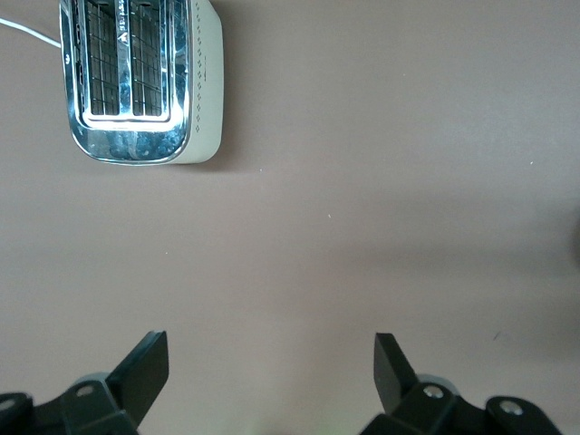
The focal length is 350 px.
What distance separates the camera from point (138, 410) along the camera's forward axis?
0.125 meters

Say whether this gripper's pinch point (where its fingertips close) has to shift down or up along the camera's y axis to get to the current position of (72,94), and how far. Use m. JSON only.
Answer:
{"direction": "up", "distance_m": 0.219}

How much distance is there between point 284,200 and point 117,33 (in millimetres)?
329

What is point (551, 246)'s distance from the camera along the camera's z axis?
23.29 inches

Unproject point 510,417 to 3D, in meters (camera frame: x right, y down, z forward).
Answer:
(0.057, 0.051, 0.091)

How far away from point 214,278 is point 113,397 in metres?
0.525

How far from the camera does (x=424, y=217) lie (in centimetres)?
59.4

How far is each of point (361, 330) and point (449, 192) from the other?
0.935 ft

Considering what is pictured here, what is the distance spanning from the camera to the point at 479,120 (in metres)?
0.564

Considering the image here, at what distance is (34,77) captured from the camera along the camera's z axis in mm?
588

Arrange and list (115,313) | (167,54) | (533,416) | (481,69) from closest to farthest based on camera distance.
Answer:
(533,416), (167,54), (481,69), (115,313)

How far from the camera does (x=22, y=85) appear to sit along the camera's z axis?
1.939ft

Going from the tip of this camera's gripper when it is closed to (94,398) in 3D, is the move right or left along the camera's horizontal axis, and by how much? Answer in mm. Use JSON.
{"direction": "left", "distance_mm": 49}

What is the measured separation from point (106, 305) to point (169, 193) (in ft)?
0.813

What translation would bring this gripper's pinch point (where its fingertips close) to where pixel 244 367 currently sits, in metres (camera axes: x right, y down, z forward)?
(-0.081, 0.212, 0.492)

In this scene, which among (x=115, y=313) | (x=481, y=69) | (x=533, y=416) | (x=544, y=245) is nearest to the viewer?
(x=533, y=416)

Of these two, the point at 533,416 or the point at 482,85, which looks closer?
the point at 533,416

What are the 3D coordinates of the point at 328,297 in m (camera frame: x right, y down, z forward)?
(0.063, 0.136, 0.626)

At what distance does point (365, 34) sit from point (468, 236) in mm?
372

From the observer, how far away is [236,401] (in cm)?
66.9

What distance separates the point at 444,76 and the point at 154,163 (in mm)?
460

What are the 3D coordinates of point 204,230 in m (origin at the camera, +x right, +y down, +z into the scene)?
(-0.155, 0.016, 0.617)

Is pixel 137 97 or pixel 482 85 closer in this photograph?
pixel 137 97

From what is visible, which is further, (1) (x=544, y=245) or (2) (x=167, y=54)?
(1) (x=544, y=245)

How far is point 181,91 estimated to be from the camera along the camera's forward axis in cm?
42.3

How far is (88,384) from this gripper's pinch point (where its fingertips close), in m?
0.076

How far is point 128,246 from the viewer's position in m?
0.629
